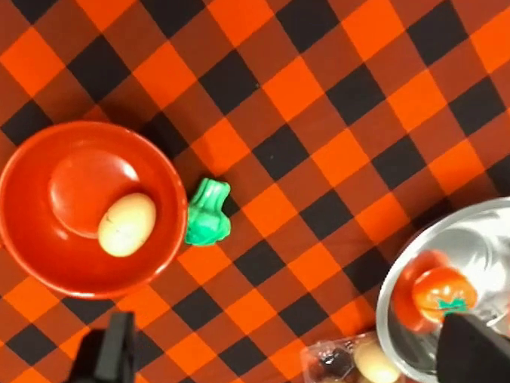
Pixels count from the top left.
1. If a slot were cut just big enough for the bowl near column 28, row 215 to pass through lying flat, could the green toy broccoli also pass through it?
yes
2. If only a small saucer is free to put one down on, which would fit on it more easily, the bowl near column 28, row 215 or the green toy broccoli?
the green toy broccoli
3. With columns numbered from the left edge, is the column shift that would bring the bowl near column 28, row 215 to the centre negative or positive?
positive
